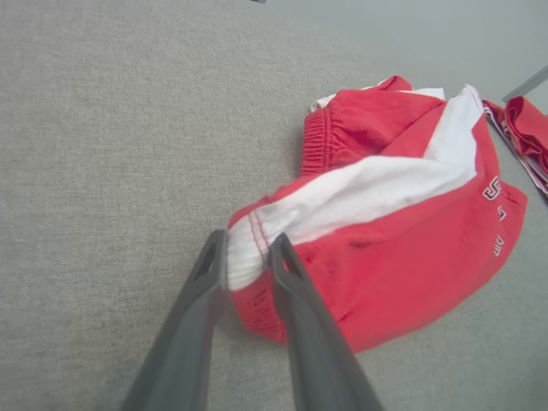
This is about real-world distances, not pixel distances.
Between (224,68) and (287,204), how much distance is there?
16.6 centimetres

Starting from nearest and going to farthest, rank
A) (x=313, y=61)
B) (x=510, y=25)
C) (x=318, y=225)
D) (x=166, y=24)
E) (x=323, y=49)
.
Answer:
(x=318, y=225) → (x=166, y=24) → (x=313, y=61) → (x=323, y=49) → (x=510, y=25)

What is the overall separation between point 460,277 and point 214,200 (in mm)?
151

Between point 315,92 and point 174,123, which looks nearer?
point 174,123

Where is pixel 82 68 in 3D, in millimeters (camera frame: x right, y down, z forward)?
(-119, -85, 166)

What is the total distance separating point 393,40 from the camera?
0.78 meters

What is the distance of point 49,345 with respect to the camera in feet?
0.33

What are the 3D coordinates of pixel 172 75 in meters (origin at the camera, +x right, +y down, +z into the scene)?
(-0.071, -0.092, 0.195)

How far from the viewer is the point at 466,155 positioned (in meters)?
0.20

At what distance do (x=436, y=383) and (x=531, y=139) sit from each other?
38.8 centimetres

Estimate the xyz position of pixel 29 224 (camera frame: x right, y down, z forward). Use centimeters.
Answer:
(-10.8, 0.8, 11.4)

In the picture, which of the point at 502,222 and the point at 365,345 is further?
the point at 502,222

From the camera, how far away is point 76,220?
0.12m

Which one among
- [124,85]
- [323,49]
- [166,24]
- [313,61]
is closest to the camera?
[124,85]

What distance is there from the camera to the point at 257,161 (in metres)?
0.19

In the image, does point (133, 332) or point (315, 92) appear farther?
point (315, 92)

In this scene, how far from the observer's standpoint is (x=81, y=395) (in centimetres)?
9.8

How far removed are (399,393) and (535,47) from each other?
1.19m

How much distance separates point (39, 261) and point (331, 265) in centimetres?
12.4

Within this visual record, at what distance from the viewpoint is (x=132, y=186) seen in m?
0.14

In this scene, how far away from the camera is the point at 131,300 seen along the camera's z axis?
0.12 metres

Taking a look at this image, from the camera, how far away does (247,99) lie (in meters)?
0.21

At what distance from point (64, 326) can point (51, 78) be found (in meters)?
0.14
